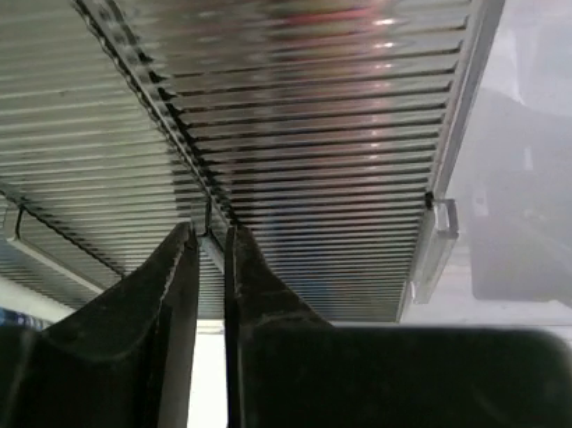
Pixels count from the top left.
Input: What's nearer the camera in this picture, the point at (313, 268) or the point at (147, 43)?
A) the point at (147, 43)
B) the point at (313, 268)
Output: A
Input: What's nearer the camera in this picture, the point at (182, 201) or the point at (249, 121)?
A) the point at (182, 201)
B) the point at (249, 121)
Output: B
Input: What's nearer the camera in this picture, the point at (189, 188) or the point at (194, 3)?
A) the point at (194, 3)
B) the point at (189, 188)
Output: A
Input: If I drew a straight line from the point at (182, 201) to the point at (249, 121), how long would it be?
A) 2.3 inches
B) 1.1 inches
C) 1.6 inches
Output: C
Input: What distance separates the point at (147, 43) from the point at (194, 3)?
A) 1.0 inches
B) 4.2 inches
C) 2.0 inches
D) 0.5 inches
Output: D
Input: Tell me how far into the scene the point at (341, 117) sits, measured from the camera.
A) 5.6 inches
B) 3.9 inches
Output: B
